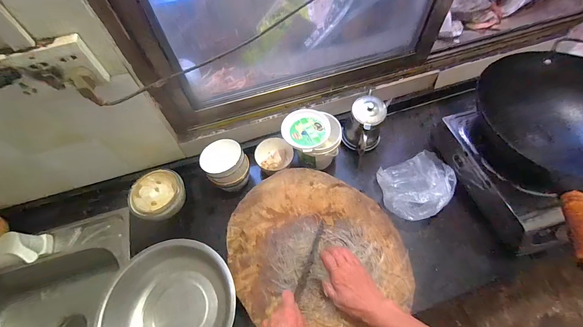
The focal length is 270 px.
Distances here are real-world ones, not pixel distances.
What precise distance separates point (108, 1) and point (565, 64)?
3.270ft

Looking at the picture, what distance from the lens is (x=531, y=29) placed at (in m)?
0.79

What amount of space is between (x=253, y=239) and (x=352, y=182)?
361mm

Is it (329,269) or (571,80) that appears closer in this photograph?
(329,269)

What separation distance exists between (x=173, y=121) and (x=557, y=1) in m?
1.41

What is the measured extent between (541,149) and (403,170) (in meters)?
0.34

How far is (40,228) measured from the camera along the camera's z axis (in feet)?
2.40

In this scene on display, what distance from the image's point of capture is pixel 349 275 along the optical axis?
497mm

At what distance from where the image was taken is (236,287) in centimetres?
56.7

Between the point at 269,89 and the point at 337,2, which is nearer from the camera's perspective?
the point at 269,89

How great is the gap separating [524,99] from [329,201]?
0.58 m

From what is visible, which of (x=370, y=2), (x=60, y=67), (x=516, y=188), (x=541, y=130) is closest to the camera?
(x=60, y=67)

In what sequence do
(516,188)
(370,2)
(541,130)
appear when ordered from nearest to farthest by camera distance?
(516,188) < (541,130) < (370,2)

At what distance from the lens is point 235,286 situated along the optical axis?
568 millimetres

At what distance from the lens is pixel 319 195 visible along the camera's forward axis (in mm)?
652

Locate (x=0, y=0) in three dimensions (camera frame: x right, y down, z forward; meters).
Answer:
(-0.413, -0.232, 0.378)

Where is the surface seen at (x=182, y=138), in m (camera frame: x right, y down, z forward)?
(-0.291, -0.066, 0.714)

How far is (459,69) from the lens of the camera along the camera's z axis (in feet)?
2.63

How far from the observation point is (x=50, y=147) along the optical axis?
0.66 m

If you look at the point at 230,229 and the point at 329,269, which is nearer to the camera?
the point at 329,269

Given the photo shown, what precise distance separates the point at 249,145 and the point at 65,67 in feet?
1.40

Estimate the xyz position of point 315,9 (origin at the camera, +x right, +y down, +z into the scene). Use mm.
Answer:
(87, -556, 959)

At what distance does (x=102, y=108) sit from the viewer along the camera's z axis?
59.5 cm
